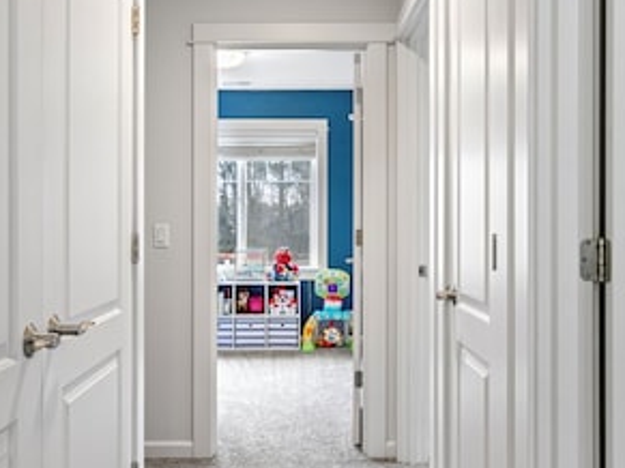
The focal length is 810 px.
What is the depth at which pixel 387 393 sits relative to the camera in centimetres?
391

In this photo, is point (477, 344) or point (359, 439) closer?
point (477, 344)

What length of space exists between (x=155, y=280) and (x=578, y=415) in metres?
2.58

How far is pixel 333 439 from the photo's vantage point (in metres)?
4.20

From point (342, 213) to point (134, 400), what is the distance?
504 cm

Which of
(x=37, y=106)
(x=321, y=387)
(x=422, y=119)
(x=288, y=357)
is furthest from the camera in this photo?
(x=288, y=357)

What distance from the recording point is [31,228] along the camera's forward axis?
1.56 meters

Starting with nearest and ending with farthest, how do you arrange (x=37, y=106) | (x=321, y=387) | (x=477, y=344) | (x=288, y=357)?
(x=37, y=106)
(x=477, y=344)
(x=321, y=387)
(x=288, y=357)

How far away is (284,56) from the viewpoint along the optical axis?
20.1 feet

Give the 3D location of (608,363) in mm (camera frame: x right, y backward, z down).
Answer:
(584, -1616, 255)

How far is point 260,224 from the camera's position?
25.0ft

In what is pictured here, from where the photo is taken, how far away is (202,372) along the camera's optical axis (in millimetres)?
3866

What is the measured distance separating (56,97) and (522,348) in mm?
1136

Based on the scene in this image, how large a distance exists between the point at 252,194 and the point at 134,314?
16.7 ft

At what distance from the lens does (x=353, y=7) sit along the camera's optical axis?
12.8 ft

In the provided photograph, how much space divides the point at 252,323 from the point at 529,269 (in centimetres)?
552

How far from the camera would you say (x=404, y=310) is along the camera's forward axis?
3851 mm

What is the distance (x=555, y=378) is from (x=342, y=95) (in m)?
6.02

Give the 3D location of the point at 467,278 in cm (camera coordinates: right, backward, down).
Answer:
(45, -239, 13)

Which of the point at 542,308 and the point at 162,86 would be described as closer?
the point at 542,308

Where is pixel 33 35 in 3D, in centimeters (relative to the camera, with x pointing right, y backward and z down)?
(-55, -156, -39)

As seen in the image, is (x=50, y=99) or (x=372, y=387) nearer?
(x=50, y=99)

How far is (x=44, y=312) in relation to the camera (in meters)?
1.65
